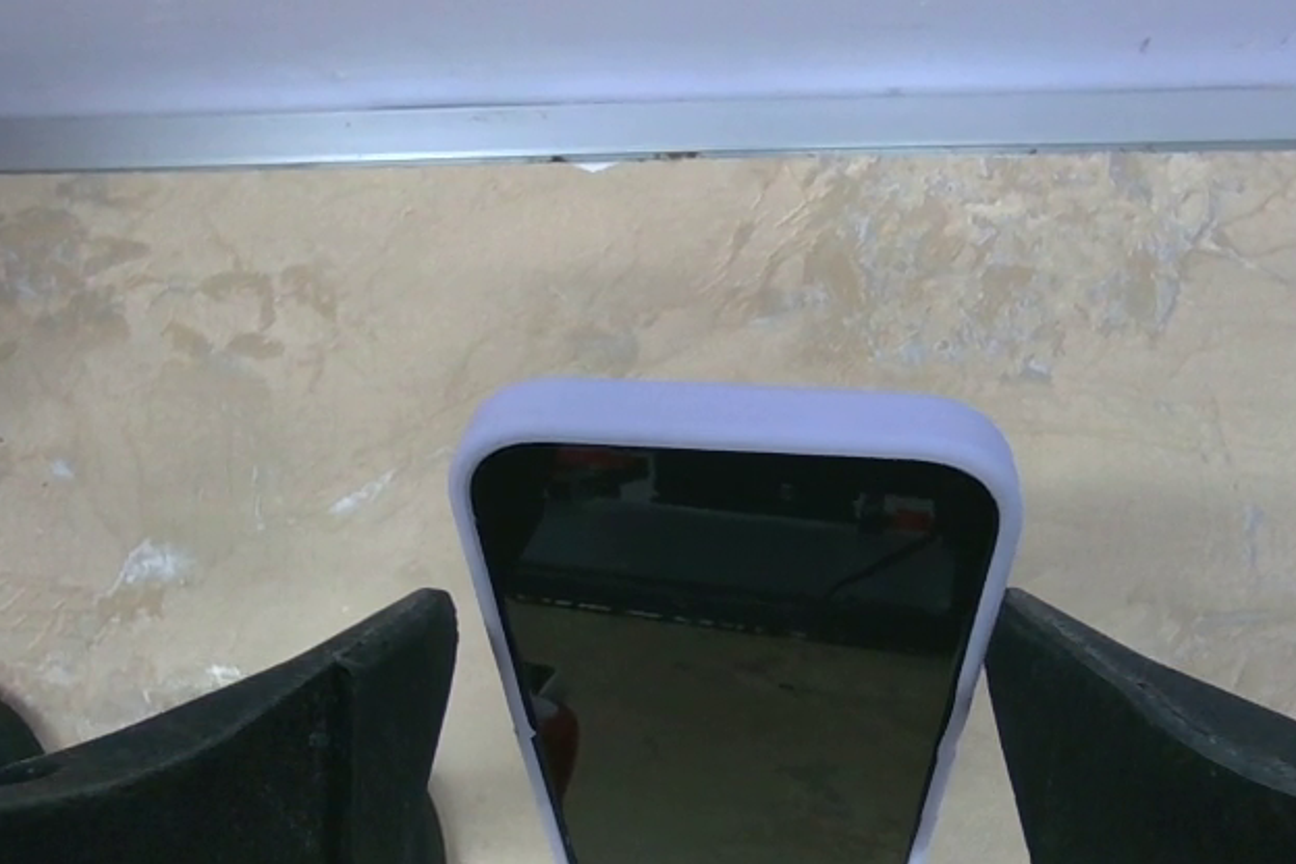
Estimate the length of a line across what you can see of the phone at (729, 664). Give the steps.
Actual size ~ 7.2 cm
Edges: (494, 653), (975, 677)
Size in pixels = sqrt((975 - 494)**2 + (677 - 653)**2) = 482 px
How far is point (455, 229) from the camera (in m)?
0.307
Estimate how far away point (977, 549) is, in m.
0.116
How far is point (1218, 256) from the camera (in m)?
0.300
